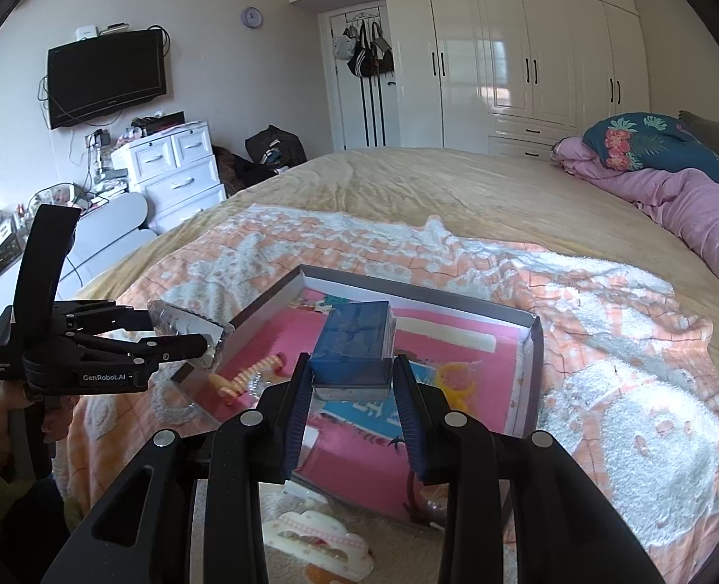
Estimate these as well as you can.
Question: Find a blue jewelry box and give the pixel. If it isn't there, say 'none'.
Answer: x=356, y=337

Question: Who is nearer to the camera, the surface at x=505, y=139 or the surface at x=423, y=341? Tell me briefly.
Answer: The surface at x=423, y=341.

